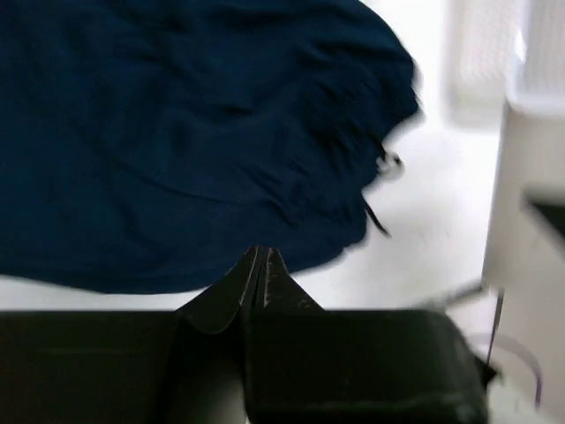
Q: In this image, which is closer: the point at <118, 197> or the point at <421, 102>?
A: point at <118, 197>
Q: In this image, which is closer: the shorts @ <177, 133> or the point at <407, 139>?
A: shorts @ <177, 133>
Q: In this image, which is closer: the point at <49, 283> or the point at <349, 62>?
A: point at <49, 283>
